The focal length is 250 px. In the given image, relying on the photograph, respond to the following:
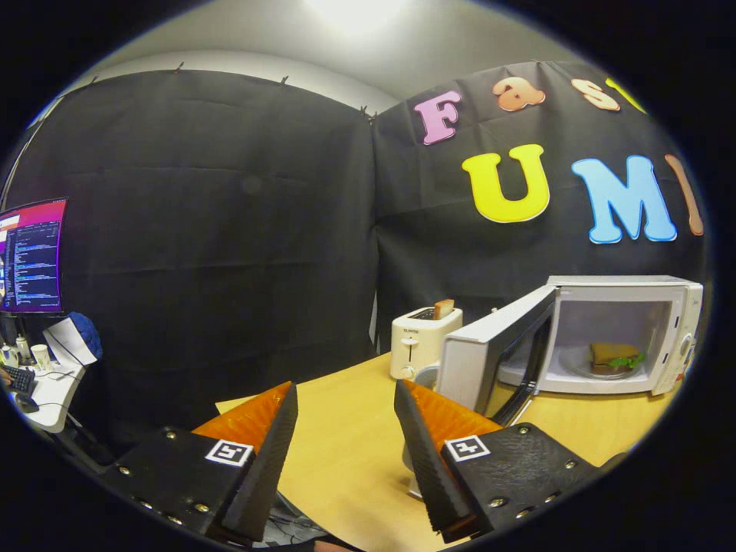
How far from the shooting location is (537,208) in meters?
0.615

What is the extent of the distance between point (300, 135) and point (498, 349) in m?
1.116

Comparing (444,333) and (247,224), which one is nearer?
(444,333)

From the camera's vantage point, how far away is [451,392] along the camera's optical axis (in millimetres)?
137

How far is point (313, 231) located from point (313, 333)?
0.444m

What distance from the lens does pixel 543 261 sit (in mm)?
623

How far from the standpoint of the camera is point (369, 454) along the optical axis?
0.267 meters

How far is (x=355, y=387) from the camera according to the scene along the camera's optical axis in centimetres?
50.8

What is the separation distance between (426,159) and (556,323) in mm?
889

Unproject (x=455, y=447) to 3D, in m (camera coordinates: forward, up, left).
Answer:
(0.064, -0.068, -0.033)

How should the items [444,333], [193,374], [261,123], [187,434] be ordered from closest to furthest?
[187,434], [444,333], [193,374], [261,123]

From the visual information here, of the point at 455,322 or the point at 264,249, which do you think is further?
the point at 264,249

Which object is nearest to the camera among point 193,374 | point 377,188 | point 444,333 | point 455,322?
point 444,333

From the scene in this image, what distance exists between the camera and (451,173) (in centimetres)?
84.8

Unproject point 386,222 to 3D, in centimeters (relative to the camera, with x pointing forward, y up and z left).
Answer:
(108.5, 27.0, -8.5)

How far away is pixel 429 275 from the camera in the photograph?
0.942m

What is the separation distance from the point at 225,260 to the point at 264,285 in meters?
0.165

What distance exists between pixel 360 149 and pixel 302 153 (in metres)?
0.328

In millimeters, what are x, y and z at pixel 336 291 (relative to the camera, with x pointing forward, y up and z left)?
(974, -70, 124)

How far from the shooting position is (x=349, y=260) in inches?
40.03

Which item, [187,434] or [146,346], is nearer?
[187,434]

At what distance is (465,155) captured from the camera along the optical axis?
79.5cm

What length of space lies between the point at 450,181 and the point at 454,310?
569 mm
